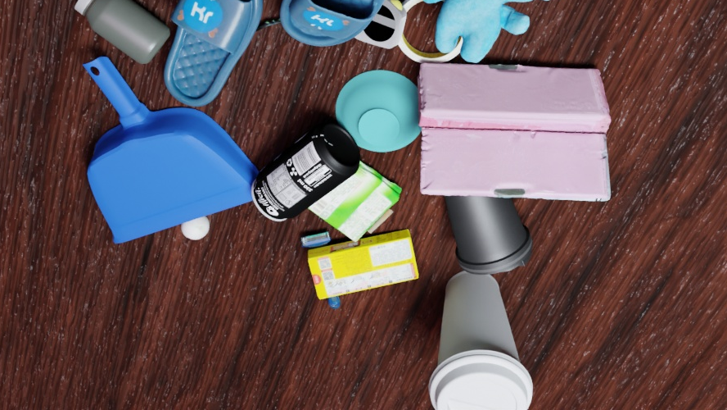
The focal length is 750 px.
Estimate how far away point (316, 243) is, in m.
1.11
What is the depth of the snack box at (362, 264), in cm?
109.4
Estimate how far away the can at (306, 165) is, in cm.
100.0
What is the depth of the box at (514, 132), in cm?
91.1
